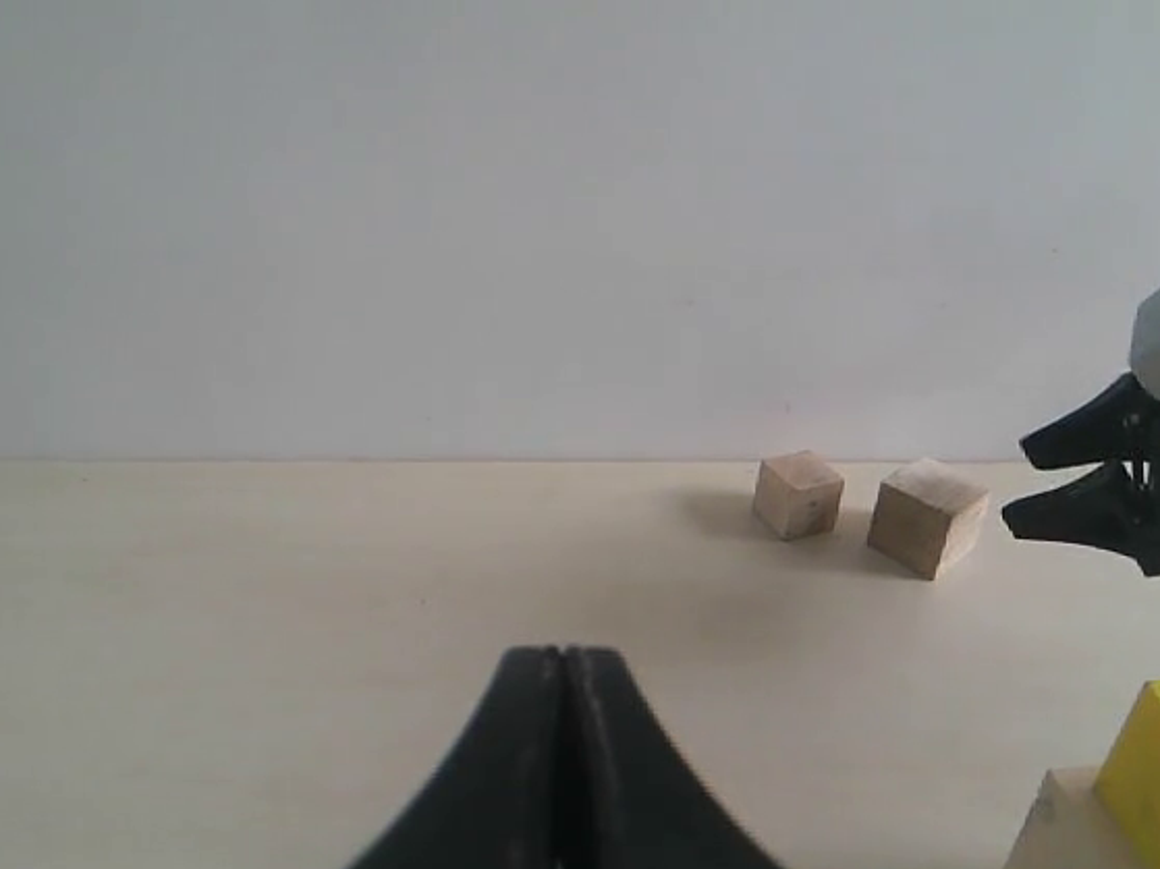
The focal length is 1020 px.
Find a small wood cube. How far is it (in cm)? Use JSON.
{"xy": [930, 509], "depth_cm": 62.2}
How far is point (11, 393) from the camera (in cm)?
67.3
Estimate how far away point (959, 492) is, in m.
0.635
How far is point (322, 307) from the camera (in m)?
0.655
